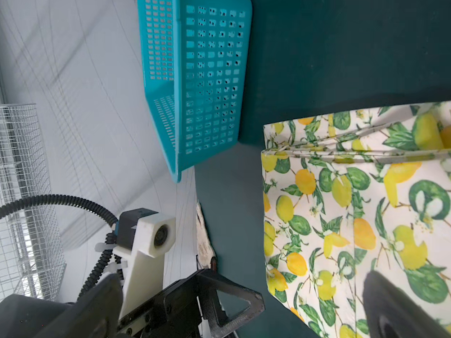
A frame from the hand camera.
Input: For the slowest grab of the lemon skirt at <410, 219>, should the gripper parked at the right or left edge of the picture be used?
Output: Left.
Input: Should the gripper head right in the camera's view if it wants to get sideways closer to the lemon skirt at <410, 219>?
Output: Yes.
